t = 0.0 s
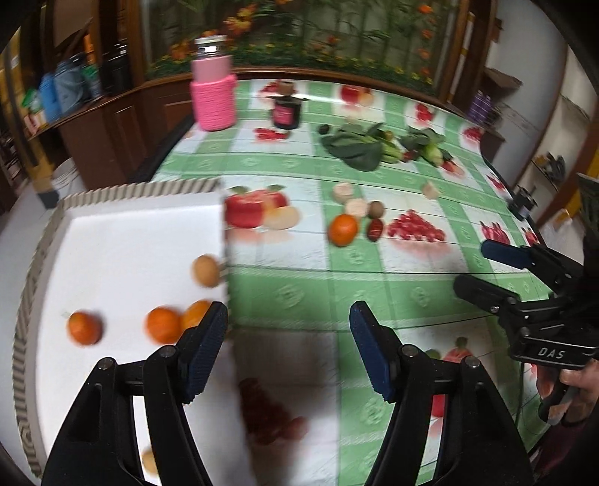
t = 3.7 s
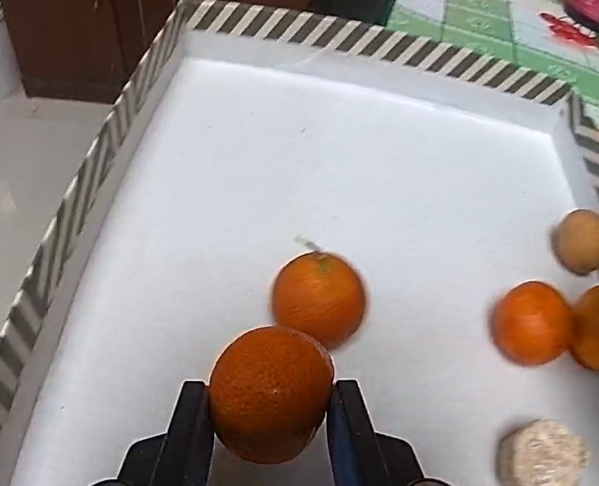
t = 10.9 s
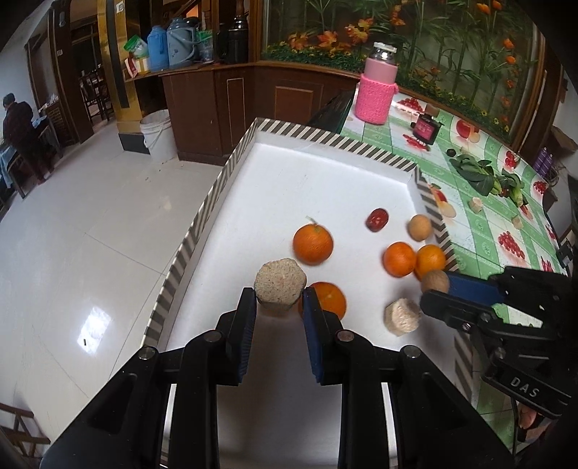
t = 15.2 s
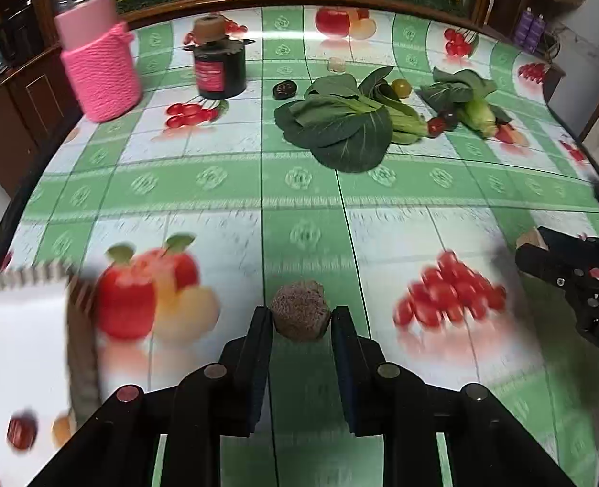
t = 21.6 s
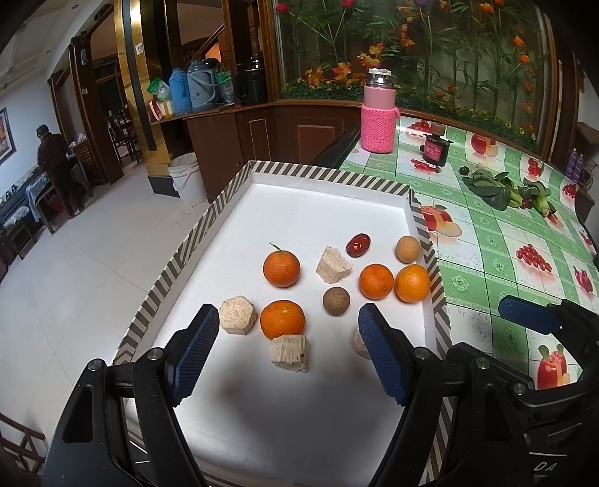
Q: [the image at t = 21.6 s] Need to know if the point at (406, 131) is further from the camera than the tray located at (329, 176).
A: Yes.
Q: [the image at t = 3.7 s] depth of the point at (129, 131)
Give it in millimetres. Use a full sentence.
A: The z-distance from the camera to the point at (129, 131) is 202mm.
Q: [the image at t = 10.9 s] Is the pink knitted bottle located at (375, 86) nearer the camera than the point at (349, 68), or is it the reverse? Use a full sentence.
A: Between the point at (349, 68) and the pink knitted bottle located at (375, 86), the nearer to the camera turns out to be the pink knitted bottle located at (375, 86).
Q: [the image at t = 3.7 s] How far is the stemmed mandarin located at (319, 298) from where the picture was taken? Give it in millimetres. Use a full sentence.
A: The picture puts the stemmed mandarin located at (319, 298) at a depth of 155mm.
